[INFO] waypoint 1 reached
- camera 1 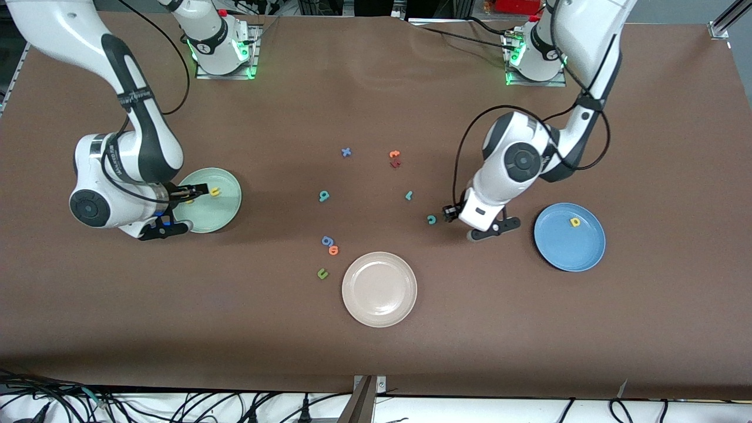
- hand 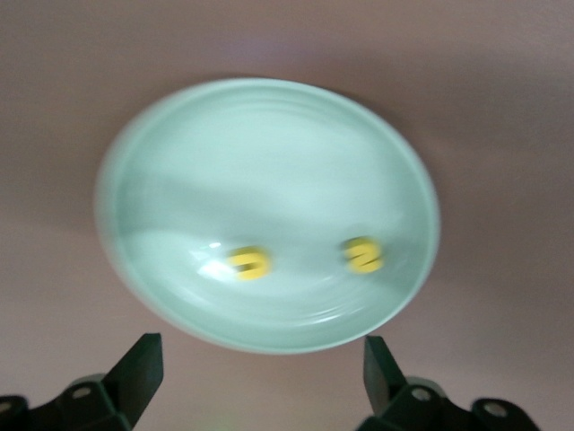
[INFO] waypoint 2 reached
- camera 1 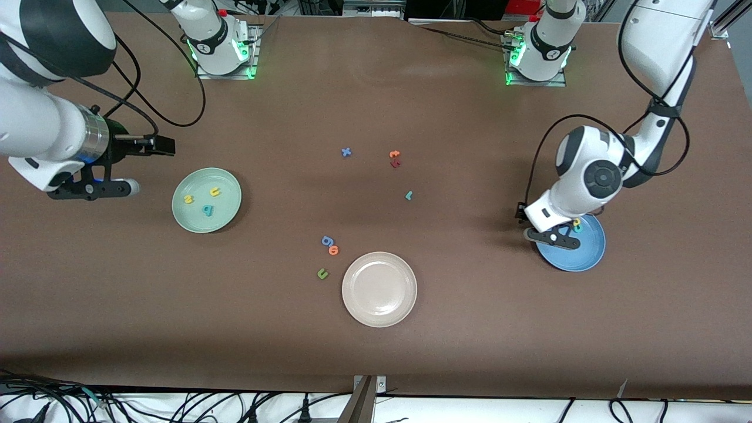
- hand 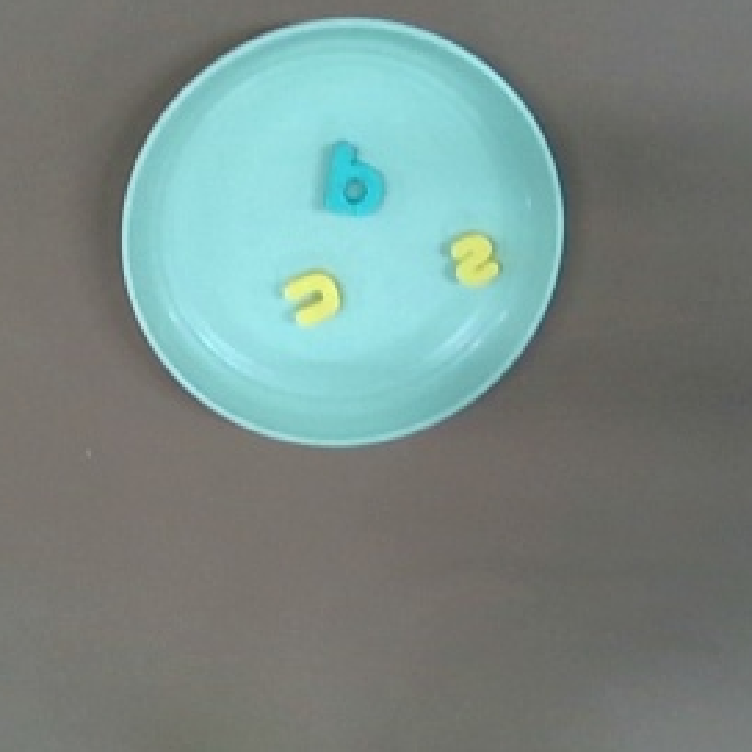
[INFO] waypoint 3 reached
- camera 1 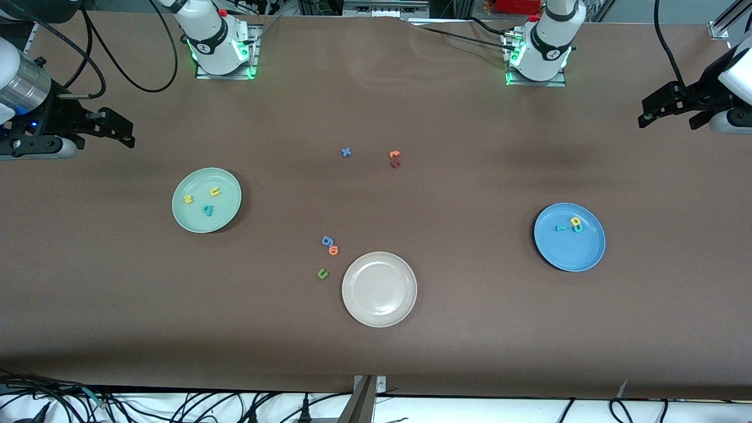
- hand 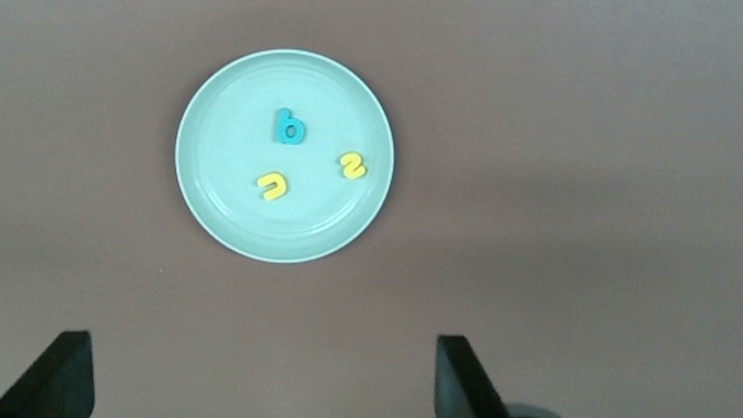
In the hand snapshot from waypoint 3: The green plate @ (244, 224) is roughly 200 mm across.
